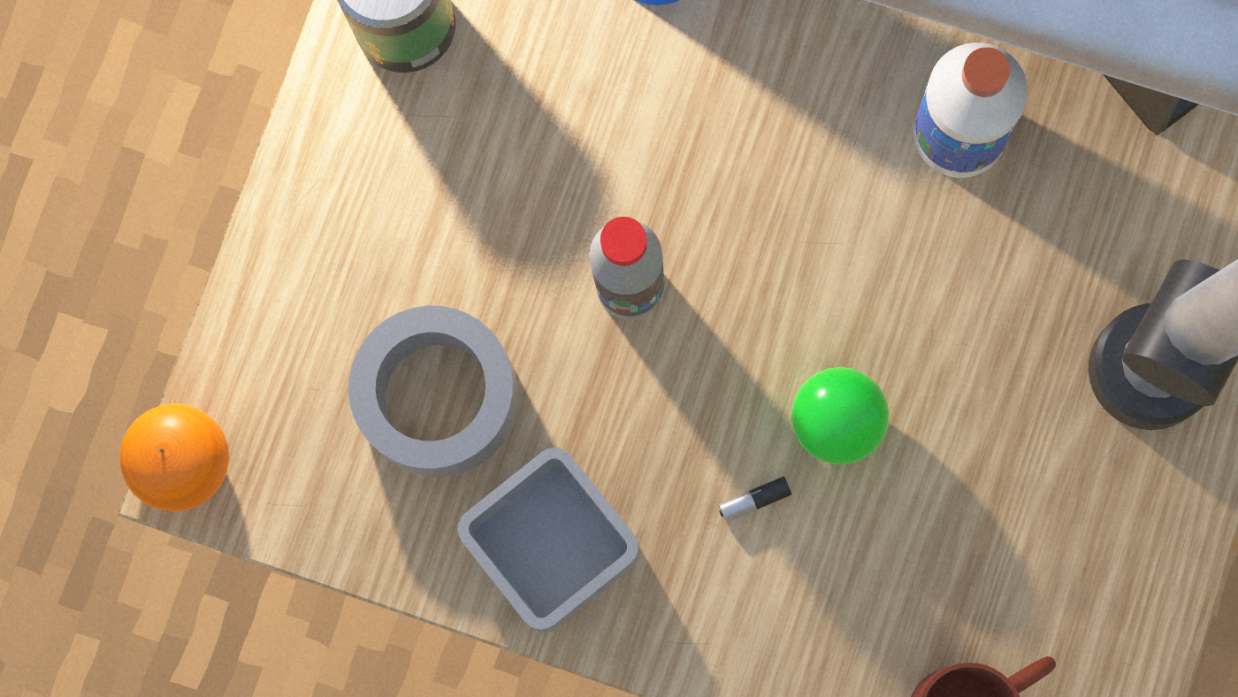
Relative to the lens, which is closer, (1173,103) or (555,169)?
(1173,103)

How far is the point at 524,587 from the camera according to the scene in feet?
4.988

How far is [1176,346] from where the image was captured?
1357 millimetres

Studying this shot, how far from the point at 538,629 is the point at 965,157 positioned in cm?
43.7

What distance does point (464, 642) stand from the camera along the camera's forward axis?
2.207 m

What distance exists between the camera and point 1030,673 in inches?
56.36

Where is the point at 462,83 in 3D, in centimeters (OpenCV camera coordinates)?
(-11.4, -19.3, 159.0)

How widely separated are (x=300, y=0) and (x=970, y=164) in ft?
3.365

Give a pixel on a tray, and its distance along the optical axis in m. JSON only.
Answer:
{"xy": [549, 539], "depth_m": 1.526}

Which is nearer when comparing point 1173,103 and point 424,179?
point 1173,103

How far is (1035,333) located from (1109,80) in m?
0.193

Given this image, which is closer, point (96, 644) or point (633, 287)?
point (633, 287)

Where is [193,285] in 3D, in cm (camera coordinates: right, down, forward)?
(-44.5, -6.6, 228.3)

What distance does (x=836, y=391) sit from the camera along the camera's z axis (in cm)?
147.5

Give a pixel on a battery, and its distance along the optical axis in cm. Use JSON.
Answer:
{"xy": [754, 499], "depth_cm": 151.4}

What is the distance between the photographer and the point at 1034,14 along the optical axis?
0.940 m

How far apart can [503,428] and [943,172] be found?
364mm

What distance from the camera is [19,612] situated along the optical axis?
222.9 centimetres

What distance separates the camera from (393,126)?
158.6 centimetres
